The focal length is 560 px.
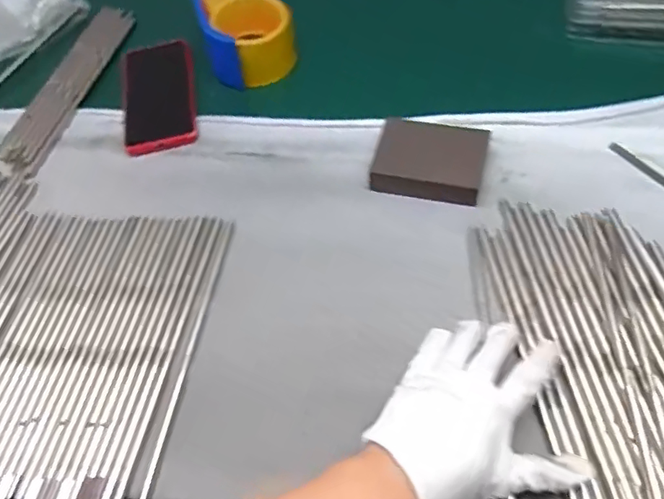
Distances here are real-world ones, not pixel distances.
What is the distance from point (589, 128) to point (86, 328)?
479mm

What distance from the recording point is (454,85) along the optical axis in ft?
3.615

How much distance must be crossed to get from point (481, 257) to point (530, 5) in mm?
758

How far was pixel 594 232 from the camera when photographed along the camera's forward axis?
0.458 m

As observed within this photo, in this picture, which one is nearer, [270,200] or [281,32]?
[270,200]

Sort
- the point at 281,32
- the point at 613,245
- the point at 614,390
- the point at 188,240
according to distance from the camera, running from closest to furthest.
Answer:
the point at 614,390 → the point at 613,245 → the point at 188,240 → the point at 281,32

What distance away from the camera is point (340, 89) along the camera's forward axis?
109.0 centimetres

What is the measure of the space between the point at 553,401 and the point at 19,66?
67.6 centimetres

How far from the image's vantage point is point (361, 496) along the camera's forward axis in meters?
0.315

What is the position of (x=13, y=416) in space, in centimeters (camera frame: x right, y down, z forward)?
(-24.8, 13.0, 41.5)

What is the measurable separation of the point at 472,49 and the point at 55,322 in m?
0.911

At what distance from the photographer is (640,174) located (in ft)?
1.626

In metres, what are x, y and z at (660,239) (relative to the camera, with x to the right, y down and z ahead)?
(0.261, -0.006, 0.453)

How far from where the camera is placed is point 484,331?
415 millimetres

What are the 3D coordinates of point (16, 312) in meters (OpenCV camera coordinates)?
(-0.274, 0.055, 0.471)

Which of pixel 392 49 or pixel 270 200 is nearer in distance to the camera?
pixel 270 200

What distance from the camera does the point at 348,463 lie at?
1.083 feet

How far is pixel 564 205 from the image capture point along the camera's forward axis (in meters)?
0.487

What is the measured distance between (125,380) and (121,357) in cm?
2.2

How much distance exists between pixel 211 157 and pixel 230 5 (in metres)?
0.167

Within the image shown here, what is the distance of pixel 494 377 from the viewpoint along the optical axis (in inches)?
14.86

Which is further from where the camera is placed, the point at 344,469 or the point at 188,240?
the point at 188,240

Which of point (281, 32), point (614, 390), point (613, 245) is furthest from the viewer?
point (281, 32)
